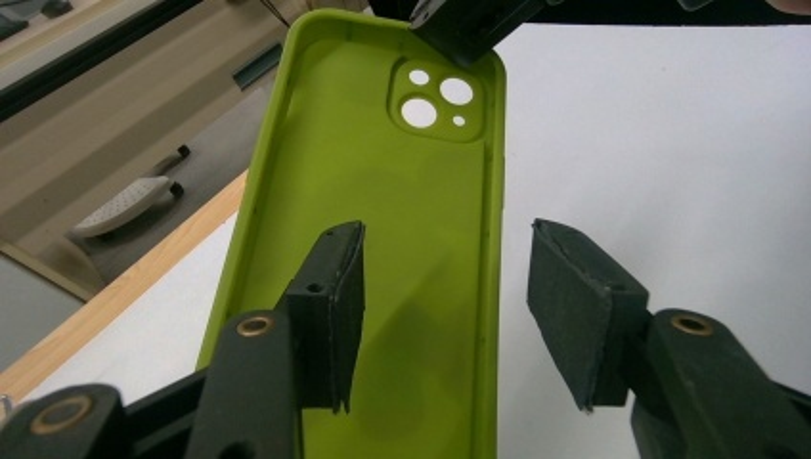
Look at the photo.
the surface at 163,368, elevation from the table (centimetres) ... 0.0
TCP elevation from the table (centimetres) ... 14.3
